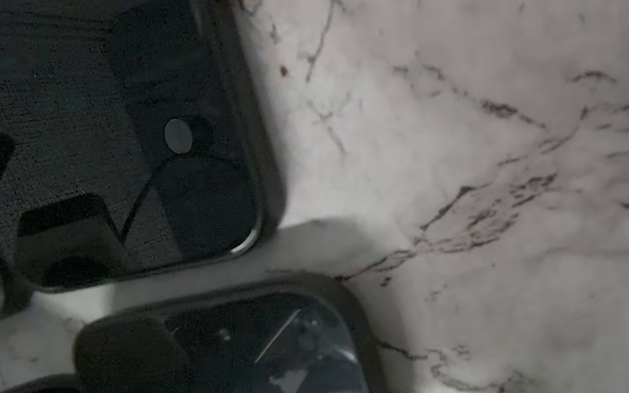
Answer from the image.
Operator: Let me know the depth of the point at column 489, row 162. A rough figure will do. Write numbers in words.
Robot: Nine centimetres.
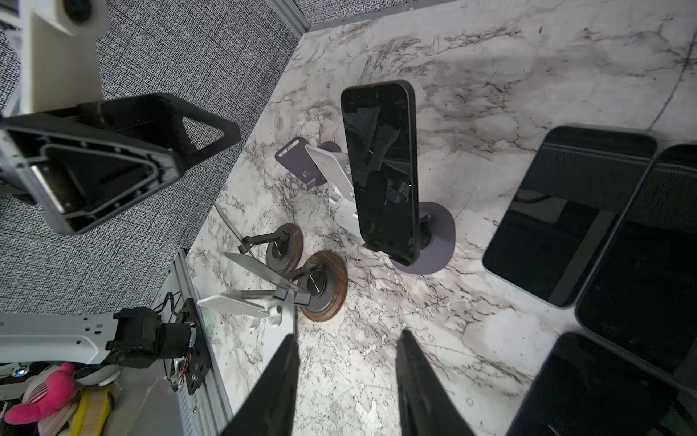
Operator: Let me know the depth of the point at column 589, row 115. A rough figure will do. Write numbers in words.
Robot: Twenty-three centimetres.
